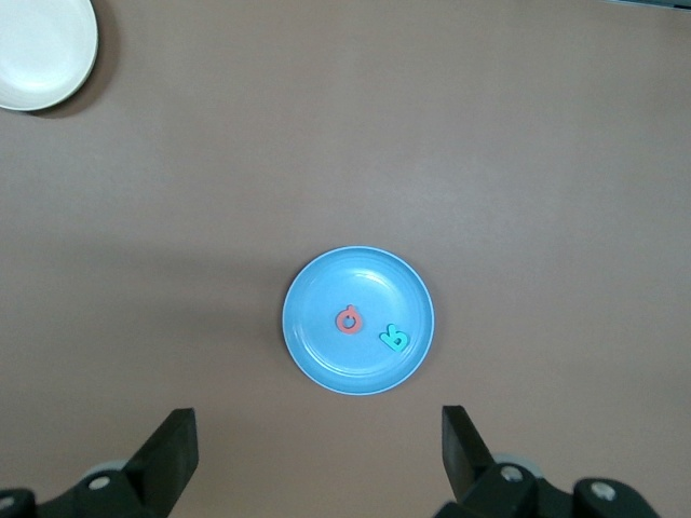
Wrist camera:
the blue plate @ (358,312) side relative to gripper (left/right) = Right.
tool tip to the blue plate @ (358,312) along axis = 39.2 cm.
